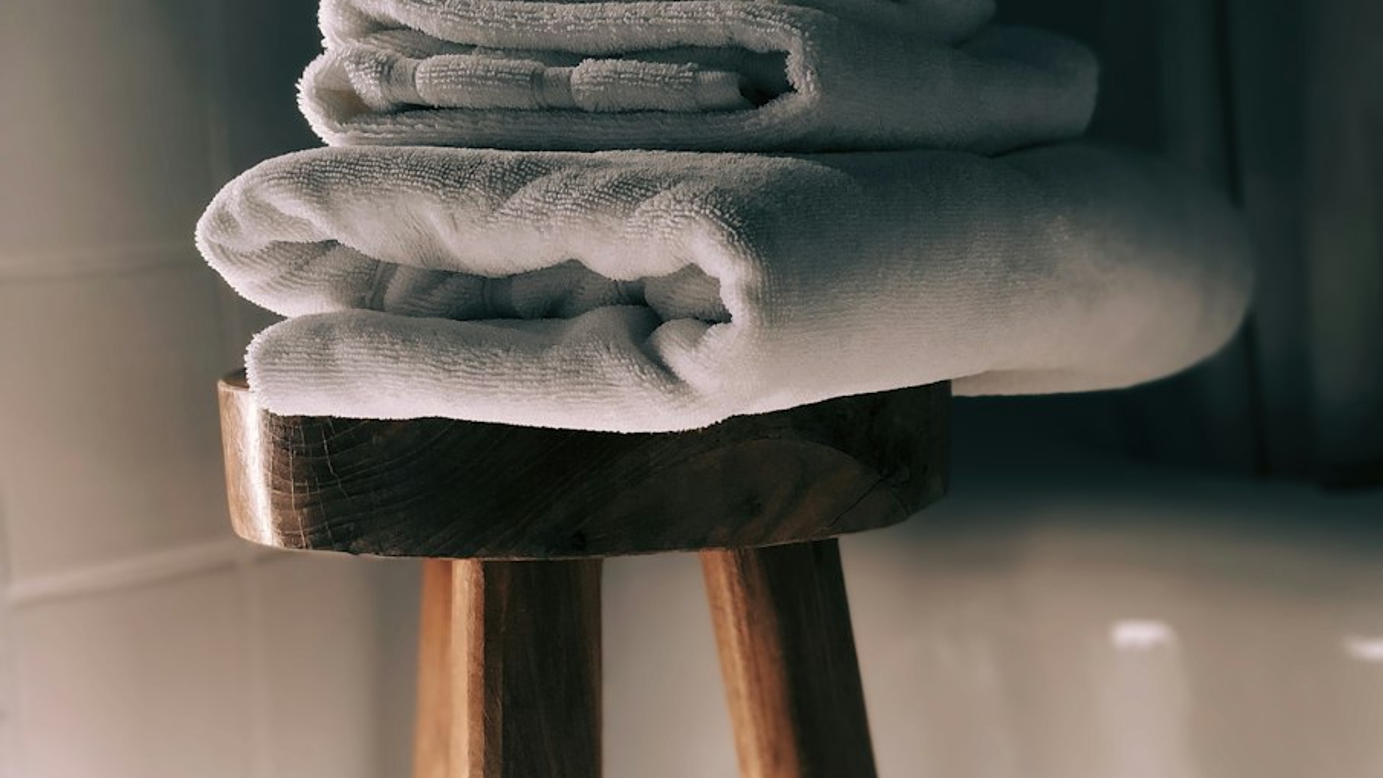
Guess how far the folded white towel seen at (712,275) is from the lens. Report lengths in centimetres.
112.1 centimetres

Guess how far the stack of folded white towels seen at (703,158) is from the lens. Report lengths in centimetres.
117.0 centimetres

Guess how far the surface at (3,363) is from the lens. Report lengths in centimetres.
138.4 centimetres

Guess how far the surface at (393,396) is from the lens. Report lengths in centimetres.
114.8 centimetres

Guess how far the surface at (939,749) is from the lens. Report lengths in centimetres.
159.6 centimetres

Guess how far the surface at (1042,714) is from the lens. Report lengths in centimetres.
155.9 centimetres

